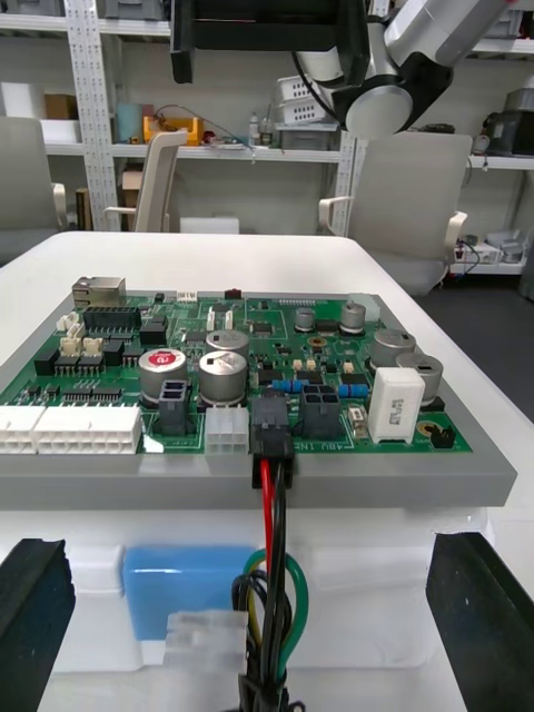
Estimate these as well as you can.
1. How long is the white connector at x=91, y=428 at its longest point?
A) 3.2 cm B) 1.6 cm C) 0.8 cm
A
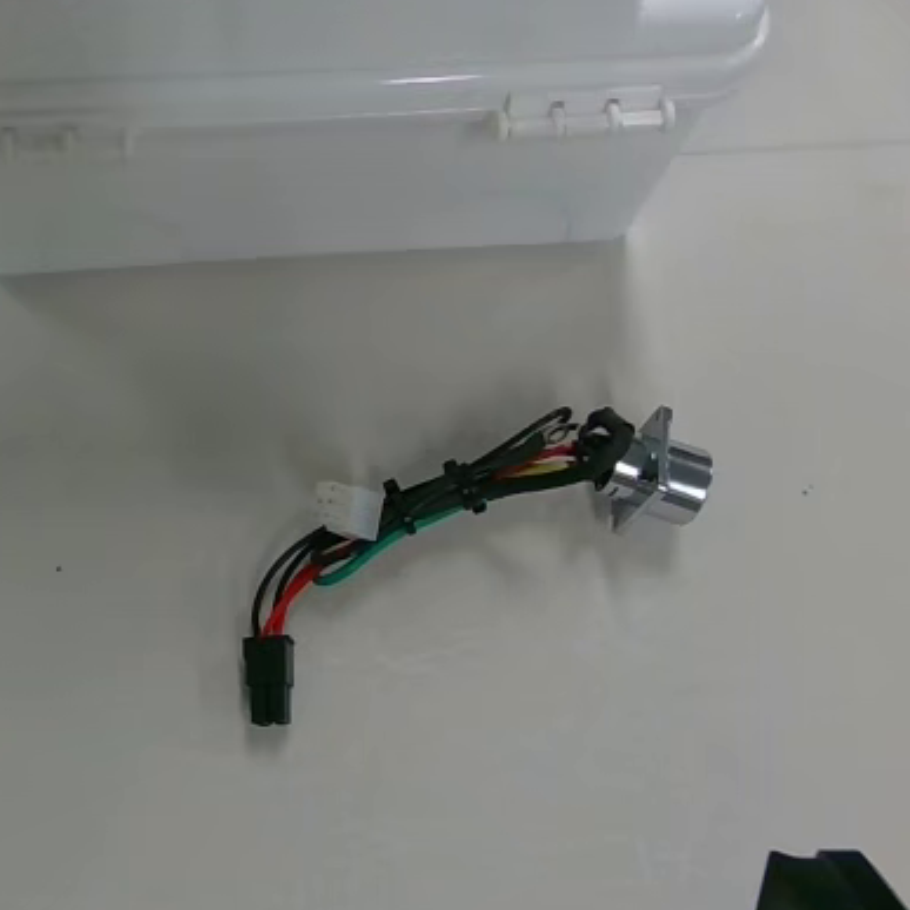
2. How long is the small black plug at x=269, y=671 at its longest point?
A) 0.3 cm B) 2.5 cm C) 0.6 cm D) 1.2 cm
B
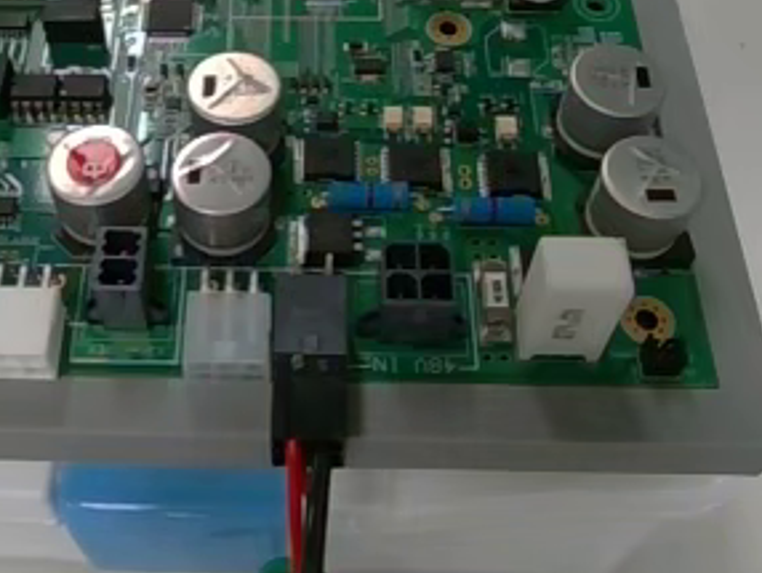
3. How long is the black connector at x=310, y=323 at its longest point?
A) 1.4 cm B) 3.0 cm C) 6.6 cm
B
